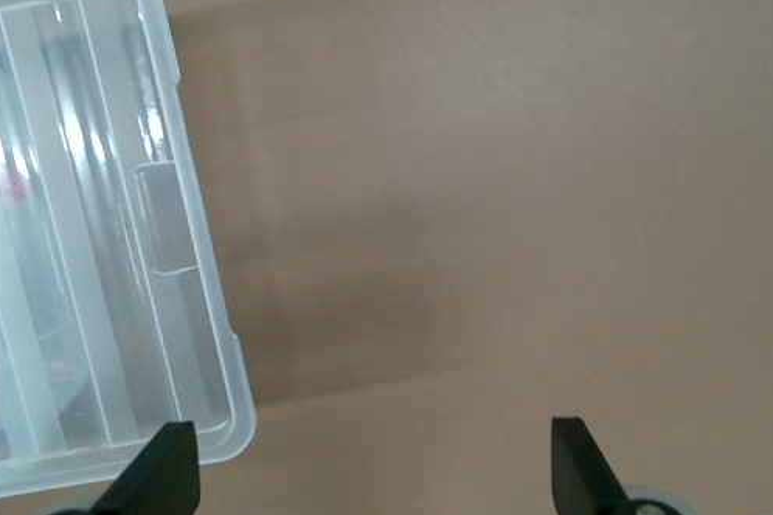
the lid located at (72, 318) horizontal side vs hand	left
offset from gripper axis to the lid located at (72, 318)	28.0 cm left and 7.2 cm down
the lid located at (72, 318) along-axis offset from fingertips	34.3 cm
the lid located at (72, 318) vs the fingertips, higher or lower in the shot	higher
